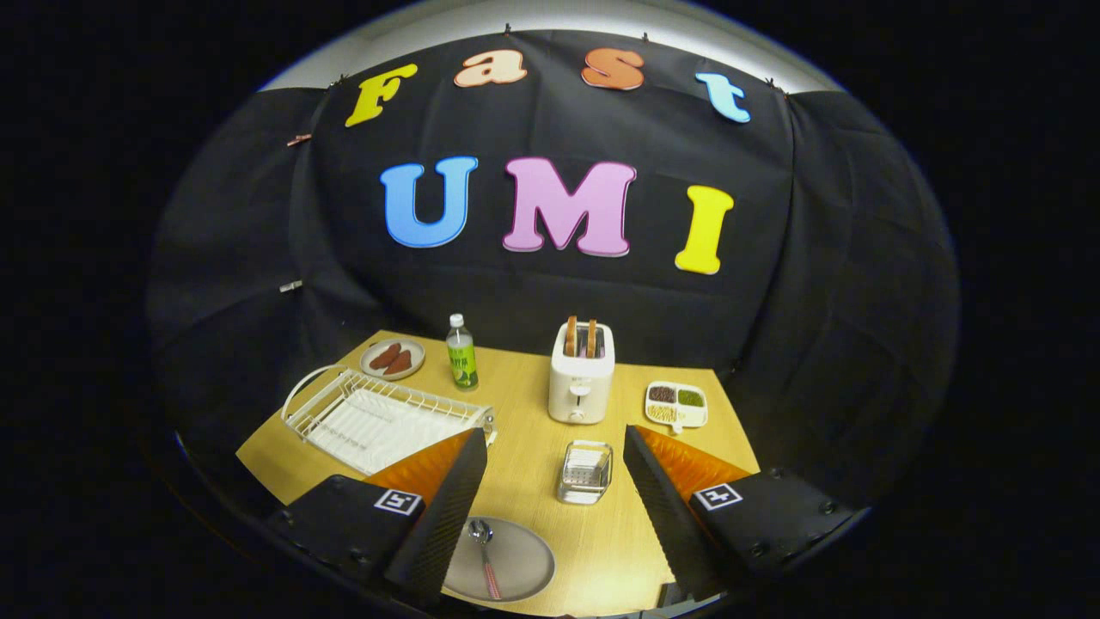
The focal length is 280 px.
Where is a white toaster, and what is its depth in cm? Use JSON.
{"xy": [578, 372], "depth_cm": 49.3}
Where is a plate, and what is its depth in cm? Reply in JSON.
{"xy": [410, 345], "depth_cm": 76.4}
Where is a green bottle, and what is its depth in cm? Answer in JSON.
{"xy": [460, 340], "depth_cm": 57.9}
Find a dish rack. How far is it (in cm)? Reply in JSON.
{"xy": [372, 419], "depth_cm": 47.1}
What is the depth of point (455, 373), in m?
0.60
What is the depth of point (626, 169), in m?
0.62
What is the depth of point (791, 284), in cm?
67.7
